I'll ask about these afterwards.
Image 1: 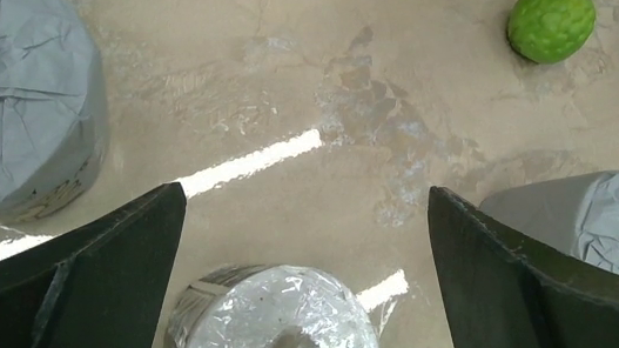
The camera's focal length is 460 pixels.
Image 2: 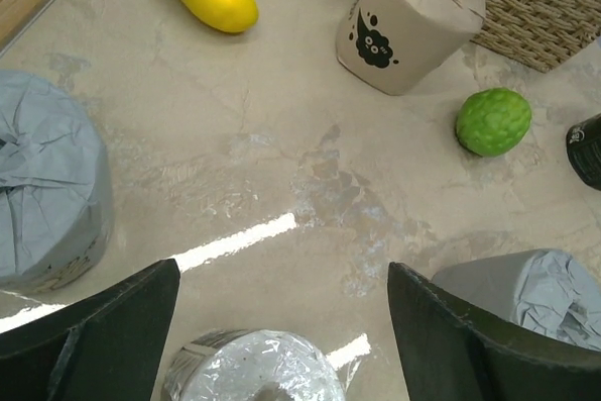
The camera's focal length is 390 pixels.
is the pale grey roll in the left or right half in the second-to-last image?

Left.

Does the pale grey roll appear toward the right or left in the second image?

Left.

